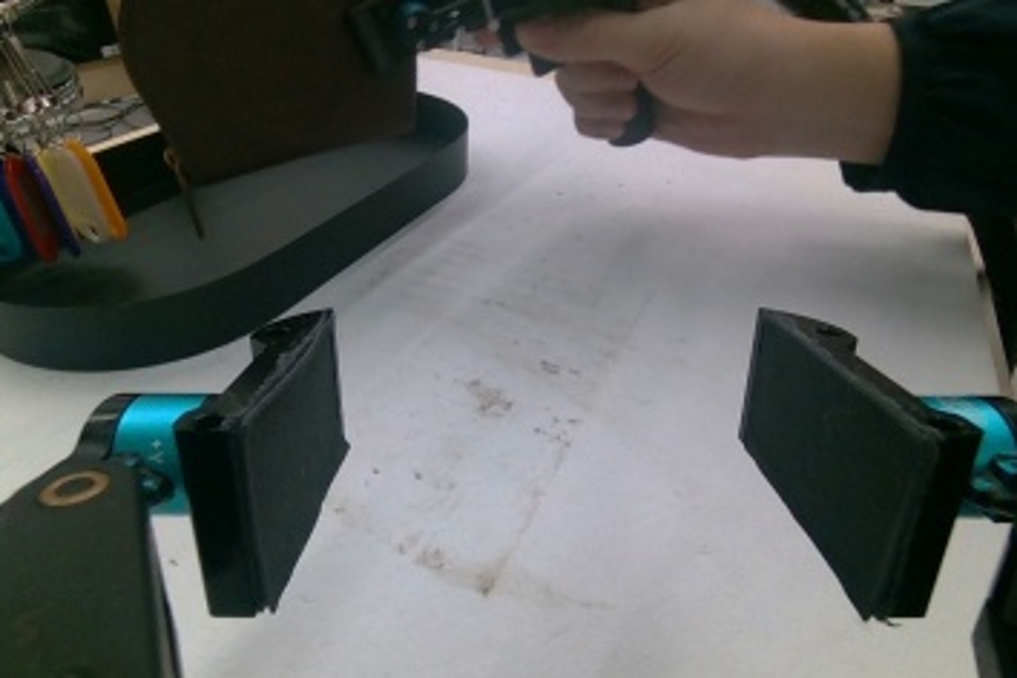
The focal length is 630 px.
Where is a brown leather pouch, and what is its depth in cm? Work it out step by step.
Pixel: (262, 93)
Opposite edges: (139, 91), (415, 91)
Size in pixels = 415 − 139 = 276 px
True size ≈ 10.9 cm
Depth = focal length × true size / size in pixels = 630 × 10.9 / 276 = 24.9 cm
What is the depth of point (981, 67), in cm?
26.6
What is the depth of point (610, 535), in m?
0.190
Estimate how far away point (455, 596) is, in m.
0.173
